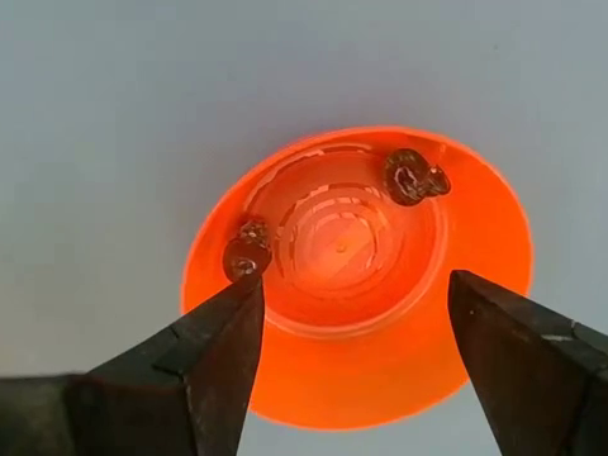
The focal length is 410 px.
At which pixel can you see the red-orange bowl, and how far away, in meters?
(355, 274), 0.180 meters

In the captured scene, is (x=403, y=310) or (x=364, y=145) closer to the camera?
(x=364, y=145)

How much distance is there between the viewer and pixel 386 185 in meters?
0.157

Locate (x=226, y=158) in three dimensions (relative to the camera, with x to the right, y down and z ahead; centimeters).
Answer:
(-2.9, -2.6, 15.5)

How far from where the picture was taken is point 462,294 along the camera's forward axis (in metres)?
0.097

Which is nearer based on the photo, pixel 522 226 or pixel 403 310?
pixel 522 226

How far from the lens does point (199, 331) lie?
7.2 cm

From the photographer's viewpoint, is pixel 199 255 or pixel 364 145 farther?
pixel 364 145

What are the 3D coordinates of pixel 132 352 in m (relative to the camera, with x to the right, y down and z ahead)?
(-0.027, 0.020, 0.065)

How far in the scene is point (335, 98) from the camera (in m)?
0.151

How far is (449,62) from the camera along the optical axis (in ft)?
0.492

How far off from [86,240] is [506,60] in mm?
175

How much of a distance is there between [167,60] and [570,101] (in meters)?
0.155

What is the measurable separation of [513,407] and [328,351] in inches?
4.46

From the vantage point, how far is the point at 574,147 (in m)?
0.169

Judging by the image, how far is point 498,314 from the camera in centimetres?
8.1

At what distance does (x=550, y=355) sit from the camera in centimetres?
6.6

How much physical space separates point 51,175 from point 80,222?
2.0 cm
